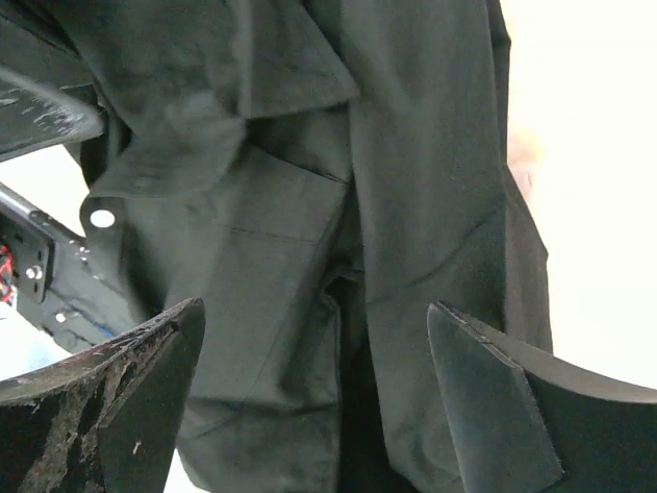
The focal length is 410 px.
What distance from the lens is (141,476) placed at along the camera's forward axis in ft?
0.308

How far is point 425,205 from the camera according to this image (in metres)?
0.175

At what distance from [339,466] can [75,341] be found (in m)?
0.318

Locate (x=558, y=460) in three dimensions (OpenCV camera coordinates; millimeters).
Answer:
(39, 36, 68)

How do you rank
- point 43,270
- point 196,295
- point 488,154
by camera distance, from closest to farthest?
point 488,154
point 196,295
point 43,270

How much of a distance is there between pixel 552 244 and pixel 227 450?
18.1cm

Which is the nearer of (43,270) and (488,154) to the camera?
(488,154)

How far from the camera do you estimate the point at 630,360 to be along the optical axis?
19.4 cm

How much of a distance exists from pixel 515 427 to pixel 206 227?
0.153 metres

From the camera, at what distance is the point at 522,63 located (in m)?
0.195

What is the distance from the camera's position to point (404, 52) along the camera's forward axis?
0.165 metres

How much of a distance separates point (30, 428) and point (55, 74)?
25.2 centimetres

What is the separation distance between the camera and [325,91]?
173 millimetres

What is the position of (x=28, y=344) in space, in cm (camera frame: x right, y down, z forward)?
(-32.0, 10.4, 42.8)

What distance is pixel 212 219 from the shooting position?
0.189m

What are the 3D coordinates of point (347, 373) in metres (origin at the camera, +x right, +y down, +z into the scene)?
(0.010, 0.065, 0.207)

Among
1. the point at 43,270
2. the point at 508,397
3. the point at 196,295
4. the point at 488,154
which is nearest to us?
the point at 508,397

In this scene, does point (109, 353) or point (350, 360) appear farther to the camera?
point (350, 360)

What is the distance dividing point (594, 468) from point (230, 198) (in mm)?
159

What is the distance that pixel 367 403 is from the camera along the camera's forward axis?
0.205m

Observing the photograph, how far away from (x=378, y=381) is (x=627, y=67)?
17.9 cm

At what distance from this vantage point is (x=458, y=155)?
169 millimetres

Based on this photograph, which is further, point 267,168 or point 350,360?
point 350,360
